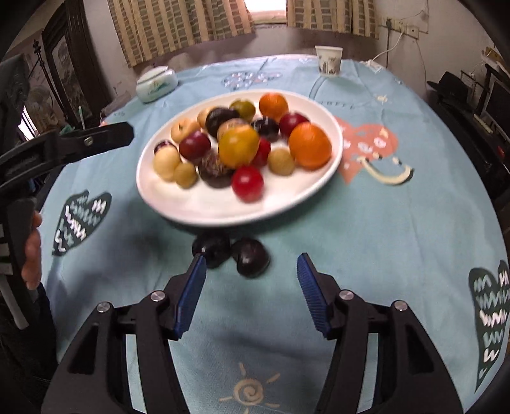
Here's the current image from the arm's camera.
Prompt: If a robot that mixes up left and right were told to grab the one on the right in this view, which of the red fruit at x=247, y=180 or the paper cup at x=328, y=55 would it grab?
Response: the red fruit

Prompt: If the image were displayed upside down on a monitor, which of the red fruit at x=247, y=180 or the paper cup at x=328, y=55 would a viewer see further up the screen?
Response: the red fruit

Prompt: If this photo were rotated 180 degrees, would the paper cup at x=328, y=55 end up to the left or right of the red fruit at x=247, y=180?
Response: left

